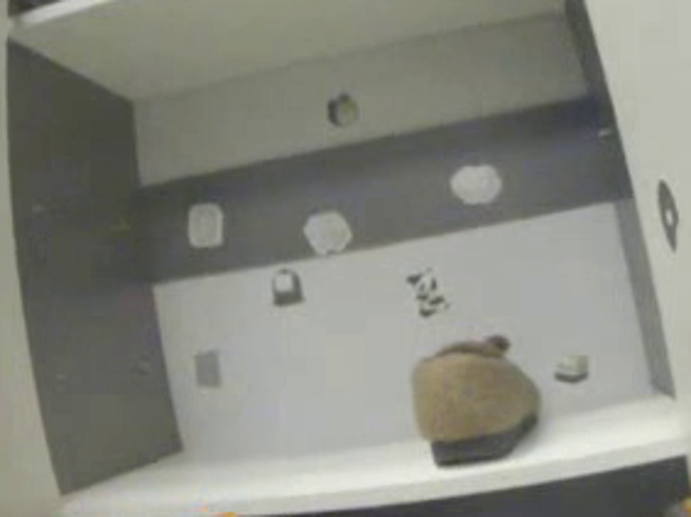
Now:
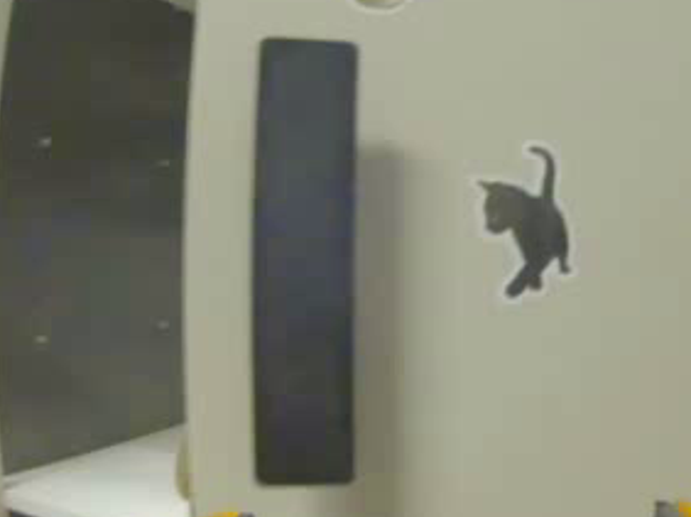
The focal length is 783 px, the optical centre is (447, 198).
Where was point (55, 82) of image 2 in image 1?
[41, 153]
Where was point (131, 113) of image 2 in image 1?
[95, 181]
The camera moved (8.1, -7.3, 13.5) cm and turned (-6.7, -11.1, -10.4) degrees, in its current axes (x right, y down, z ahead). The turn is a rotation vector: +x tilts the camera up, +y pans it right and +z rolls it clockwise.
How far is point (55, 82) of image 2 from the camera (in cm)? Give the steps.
Same point in image 1: (41, 153)
Lens distortion: too large to triangulate
Estimated depth ≈ 52.1 cm
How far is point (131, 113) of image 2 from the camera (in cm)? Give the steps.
Same point in image 1: (95, 181)
Lens distortion: too large to triangulate
Estimated depth ≈ 61.8 cm
